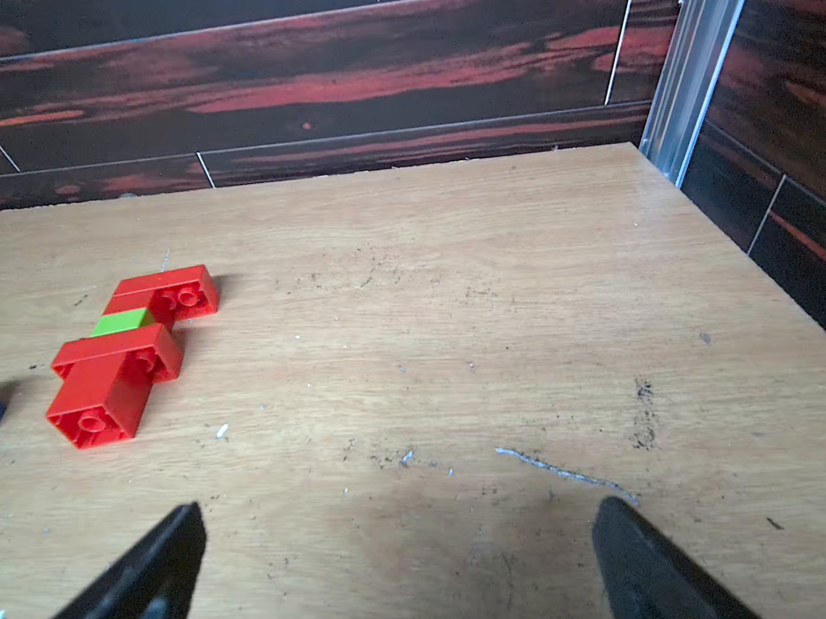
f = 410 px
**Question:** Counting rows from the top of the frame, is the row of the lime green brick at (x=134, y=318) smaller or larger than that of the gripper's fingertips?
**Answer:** smaller

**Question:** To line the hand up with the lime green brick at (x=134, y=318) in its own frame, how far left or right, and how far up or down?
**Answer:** left: 17 cm, then down: 5 cm

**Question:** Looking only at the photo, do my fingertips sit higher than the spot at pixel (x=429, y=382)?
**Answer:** no

